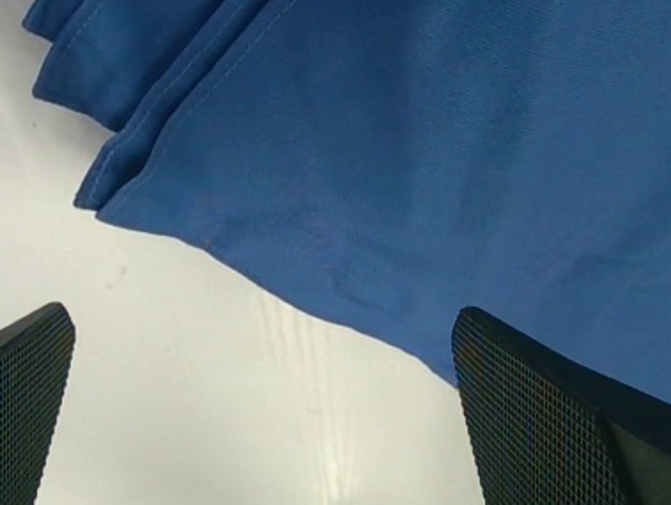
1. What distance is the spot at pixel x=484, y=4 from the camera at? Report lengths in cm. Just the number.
13.2
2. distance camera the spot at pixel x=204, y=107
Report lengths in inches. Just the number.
5.8
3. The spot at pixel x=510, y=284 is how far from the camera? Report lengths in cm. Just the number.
19.9
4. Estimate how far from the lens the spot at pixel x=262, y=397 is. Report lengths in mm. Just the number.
258
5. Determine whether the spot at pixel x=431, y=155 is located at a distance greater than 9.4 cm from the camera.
yep
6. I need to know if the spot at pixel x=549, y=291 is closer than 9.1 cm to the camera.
nope
